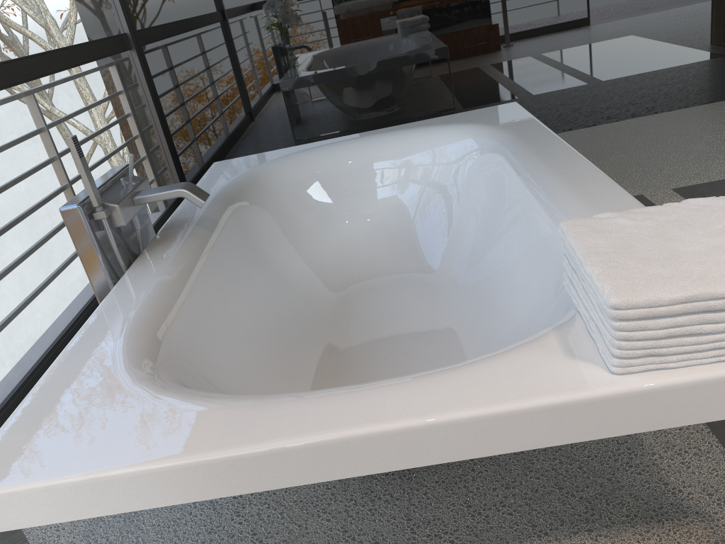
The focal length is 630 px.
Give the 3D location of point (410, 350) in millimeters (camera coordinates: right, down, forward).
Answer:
(149, 266, 1961)

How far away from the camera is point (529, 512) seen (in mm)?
1350

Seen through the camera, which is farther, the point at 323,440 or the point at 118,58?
the point at 118,58

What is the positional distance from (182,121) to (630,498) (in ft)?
10.9

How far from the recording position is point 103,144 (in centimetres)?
1240

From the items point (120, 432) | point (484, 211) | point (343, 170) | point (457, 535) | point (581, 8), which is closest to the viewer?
point (120, 432)

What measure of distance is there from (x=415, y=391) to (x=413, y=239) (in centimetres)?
157

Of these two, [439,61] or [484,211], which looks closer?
[484,211]

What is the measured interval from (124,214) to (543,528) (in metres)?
1.32

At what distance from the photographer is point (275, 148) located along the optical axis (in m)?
3.91

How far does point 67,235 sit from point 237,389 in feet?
8.06

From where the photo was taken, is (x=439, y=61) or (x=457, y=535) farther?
(x=439, y=61)

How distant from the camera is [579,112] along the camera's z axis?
12.5 ft

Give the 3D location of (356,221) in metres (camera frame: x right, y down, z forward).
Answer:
(-0.02, -0.18, 2.58)

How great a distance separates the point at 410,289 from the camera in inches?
92.0

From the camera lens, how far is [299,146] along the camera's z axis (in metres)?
2.68

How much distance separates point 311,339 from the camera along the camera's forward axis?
81.9 inches

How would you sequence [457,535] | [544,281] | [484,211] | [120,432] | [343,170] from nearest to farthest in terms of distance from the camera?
[120,432] < [457,535] < [544,281] < [484,211] < [343,170]

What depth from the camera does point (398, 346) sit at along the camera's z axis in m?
2.00

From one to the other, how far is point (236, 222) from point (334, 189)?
1.71 ft

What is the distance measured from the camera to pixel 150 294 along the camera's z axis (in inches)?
61.2

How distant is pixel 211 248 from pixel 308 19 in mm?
2179

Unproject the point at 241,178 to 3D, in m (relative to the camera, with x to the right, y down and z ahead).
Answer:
(-0.47, -0.33, 2.42)
